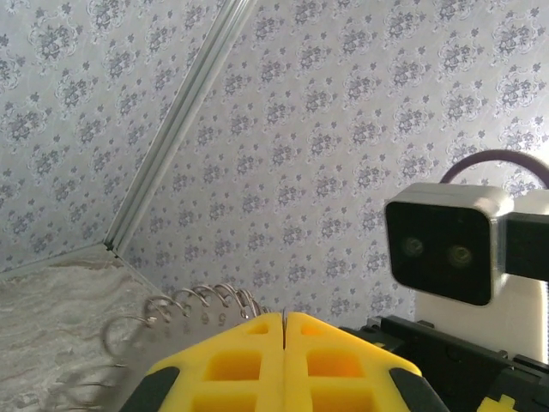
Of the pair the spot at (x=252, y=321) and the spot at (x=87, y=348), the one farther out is the spot at (x=87, y=348).
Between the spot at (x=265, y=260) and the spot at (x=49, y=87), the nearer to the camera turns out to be the spot at (x=49, y=87).
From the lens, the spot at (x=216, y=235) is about 79.5 cm away.
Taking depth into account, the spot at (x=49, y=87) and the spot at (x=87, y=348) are 42.9 cm apart.
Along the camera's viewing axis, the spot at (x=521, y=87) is 56.8 cm out.
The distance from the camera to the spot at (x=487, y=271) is 12.6 cm.
